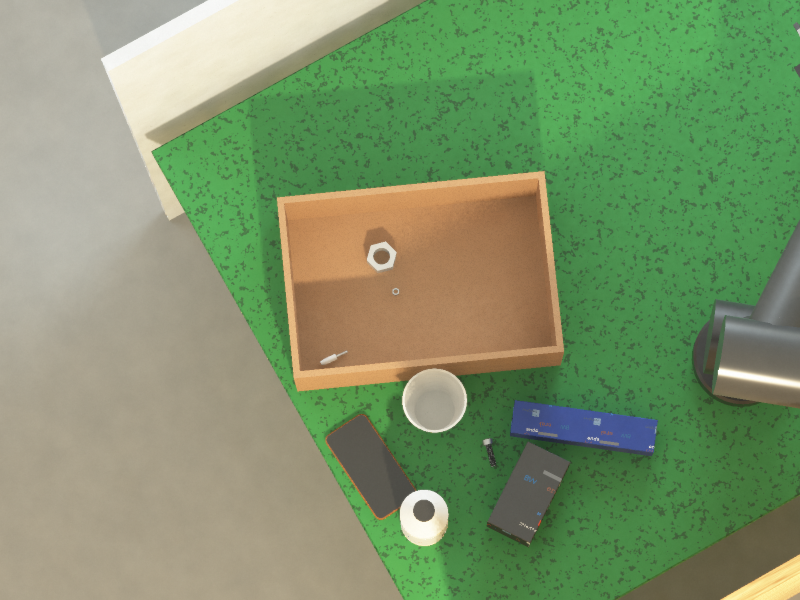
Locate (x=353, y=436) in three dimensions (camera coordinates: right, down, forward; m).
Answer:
(-0.066, 0.195, 4.415)

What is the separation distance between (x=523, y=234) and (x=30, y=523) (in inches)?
41.54

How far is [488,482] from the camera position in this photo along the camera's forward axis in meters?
4.410

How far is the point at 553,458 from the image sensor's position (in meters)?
4.353

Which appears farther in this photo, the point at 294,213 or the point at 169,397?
the point at 169,397

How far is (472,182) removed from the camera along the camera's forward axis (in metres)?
4.366

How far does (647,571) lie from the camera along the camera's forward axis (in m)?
4.384

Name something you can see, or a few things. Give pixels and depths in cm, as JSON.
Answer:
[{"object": "cup", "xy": [434, 400], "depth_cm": 442.8}]

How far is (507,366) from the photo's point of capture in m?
4.402

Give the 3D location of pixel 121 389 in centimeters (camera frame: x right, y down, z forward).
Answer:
(-45.6, 14.6, 505.4)

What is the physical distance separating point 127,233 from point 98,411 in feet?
0.984

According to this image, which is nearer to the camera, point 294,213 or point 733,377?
point 733,377

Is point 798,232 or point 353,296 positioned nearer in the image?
point 798,232

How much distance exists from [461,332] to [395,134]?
309 mm

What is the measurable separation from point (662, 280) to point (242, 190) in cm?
62.3

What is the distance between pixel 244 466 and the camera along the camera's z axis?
5029 mm

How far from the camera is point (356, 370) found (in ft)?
14.171

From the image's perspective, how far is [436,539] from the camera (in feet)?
14.280
